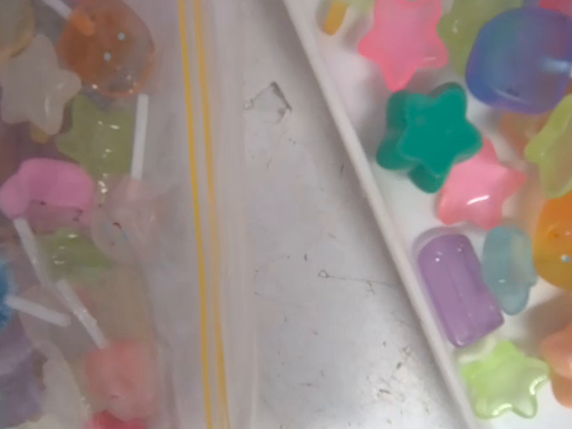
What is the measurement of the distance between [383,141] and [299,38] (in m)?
0.04

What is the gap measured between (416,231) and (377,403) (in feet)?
0.16

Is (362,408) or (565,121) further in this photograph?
(362,408)

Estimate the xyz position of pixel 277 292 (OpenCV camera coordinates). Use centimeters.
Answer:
(-0.3, 2.1, 11.9)

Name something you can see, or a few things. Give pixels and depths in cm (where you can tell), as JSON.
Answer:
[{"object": "ziploc bag", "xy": [164, 284]}, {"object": "table", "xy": [339, 337], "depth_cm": 12.1}]

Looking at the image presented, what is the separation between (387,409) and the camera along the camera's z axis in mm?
122

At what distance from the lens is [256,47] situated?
0.378ft

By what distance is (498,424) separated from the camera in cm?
11.9

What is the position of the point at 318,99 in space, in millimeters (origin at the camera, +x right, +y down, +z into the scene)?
(8, -28, 116)

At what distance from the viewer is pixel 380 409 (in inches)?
4.81

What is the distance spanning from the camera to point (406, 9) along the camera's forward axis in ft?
0.36

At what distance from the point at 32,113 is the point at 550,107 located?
0.12m

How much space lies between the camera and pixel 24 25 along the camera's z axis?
0.10m

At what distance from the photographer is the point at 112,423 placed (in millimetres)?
113

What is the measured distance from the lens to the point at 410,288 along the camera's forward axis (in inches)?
4.58

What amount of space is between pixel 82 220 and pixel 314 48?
0.07 meters
